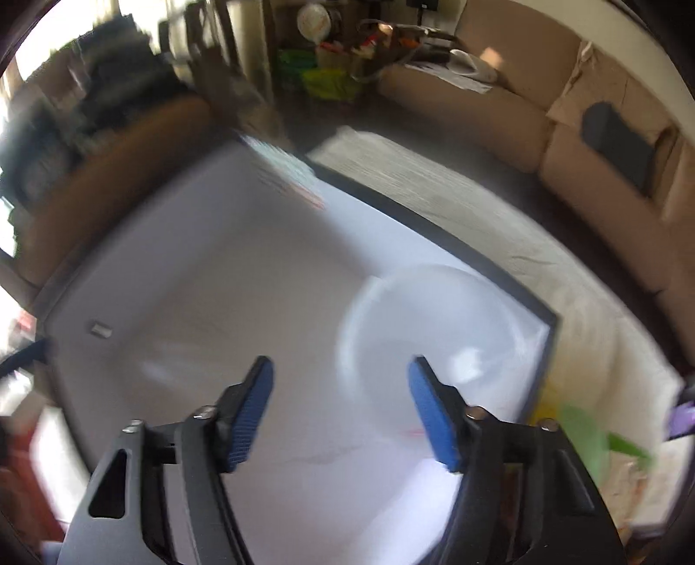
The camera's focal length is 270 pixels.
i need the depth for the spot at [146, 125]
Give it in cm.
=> 46.1
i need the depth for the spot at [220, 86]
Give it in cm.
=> 52.4
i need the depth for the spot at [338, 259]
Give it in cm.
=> 27.6
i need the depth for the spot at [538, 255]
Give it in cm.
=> 29.0
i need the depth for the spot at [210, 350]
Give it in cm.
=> 23.6
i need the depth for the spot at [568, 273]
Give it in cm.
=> 26.8
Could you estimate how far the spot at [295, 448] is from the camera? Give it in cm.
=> 19.8
